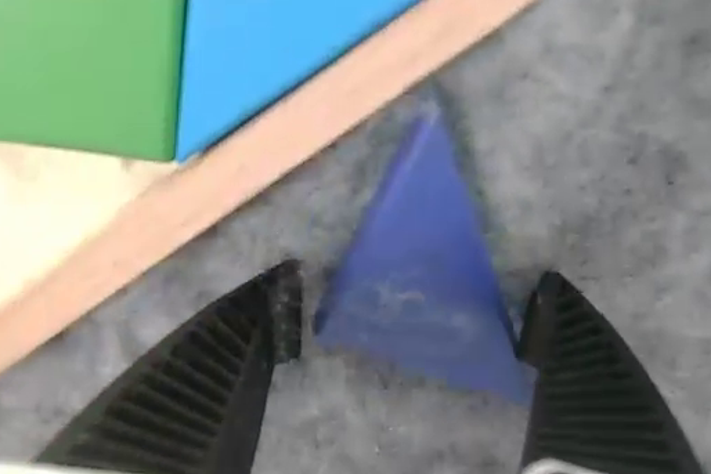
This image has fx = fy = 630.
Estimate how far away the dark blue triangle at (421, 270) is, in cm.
11.9
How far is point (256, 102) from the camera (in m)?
0.099
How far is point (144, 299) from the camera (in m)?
0.120
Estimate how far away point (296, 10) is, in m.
0.094
